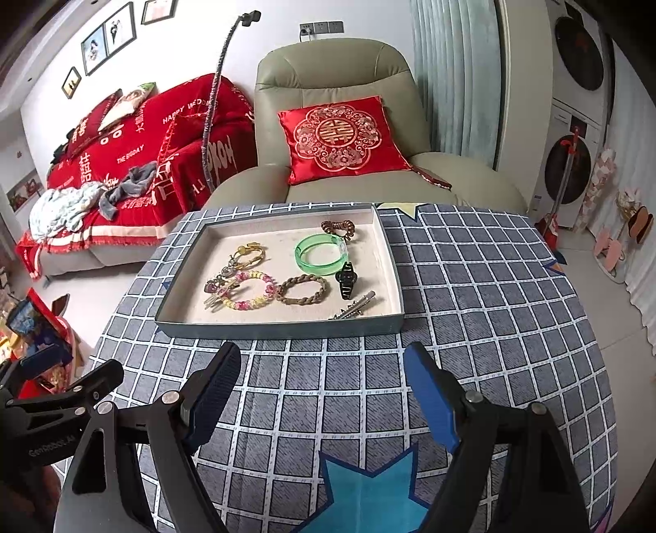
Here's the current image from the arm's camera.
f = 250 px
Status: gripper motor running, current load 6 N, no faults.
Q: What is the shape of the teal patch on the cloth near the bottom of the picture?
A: A star
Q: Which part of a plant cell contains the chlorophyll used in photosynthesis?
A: Chlorophyll is found in the chloroplasts.
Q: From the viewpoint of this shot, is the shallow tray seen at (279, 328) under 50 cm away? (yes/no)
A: Yes
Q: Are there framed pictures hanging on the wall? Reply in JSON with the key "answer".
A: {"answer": "yes"}
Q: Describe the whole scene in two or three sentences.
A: A living space seen from above a table with a checked cloth, where a shallow tray holds several bracelets and a few other small items. Behind the table are a green armchair and a sofa draped in red fabric, with framed pictures on the wall. Two stacked machines with round dark doors stand on the right, and black gripper fingers reach in from the bottom.
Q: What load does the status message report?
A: 6 N
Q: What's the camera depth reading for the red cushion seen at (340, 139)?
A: About 76.1 cm
